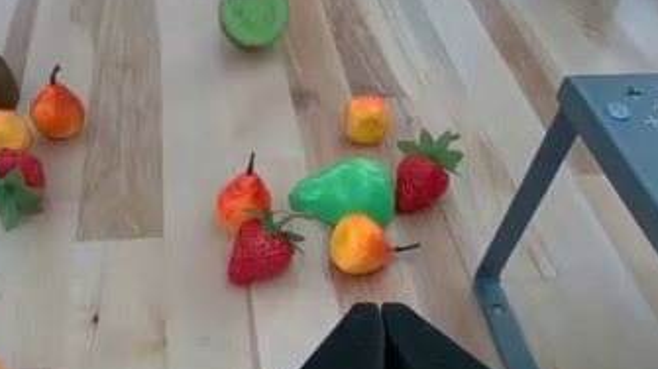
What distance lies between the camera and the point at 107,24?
0.480m

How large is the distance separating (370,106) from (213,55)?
13.3 centimetres

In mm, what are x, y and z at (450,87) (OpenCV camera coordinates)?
(89, -71, 476)

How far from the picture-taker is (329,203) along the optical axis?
1.198 ft

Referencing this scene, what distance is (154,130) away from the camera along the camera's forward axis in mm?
405

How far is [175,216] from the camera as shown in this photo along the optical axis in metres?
0.358

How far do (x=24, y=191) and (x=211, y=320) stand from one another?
0.121 meters

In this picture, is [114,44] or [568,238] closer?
[568,238]

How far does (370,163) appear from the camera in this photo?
1.236 ft

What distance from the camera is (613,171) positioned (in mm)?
231

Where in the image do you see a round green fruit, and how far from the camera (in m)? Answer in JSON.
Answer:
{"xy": [256, 14], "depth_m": 0.463}

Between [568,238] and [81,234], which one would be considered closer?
[81,234]

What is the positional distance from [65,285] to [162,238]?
0.055 m

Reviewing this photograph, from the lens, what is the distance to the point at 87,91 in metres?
0.425

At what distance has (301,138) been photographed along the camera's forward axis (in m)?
0.418

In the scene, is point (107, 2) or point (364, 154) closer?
point (364, 154)

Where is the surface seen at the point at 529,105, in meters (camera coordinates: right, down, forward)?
(0.147, -0.058, 0.474)

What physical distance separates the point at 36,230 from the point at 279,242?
0.134 metres
